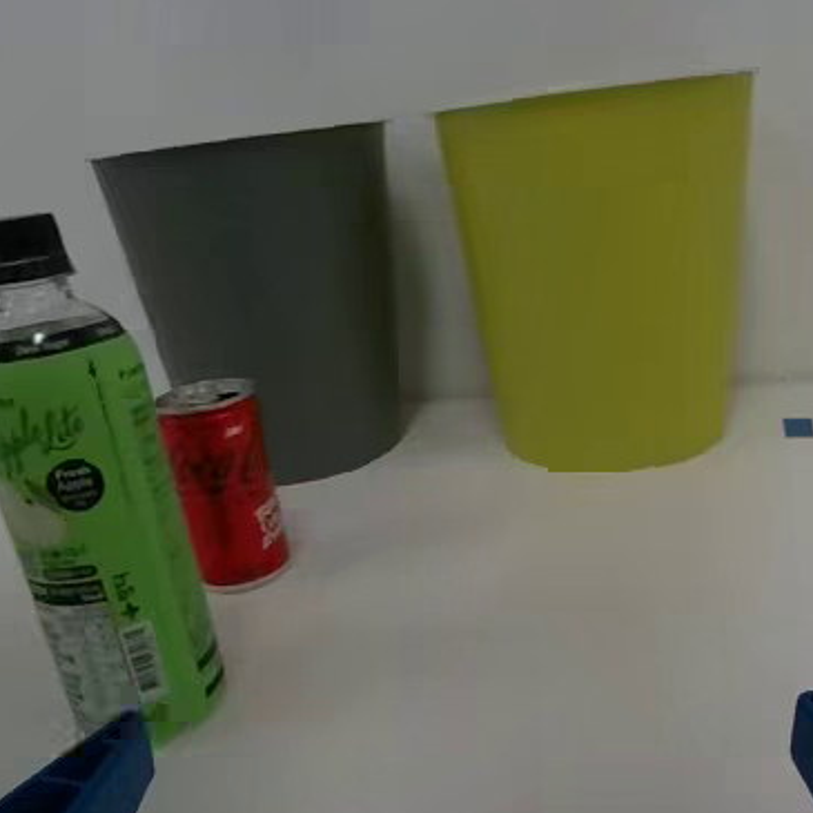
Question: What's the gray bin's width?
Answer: 163 millimetres.

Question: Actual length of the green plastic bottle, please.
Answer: 205 millimetres.

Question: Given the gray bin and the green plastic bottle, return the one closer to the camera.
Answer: The green plastic bottle.

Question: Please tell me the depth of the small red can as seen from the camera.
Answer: 437 millimetres.

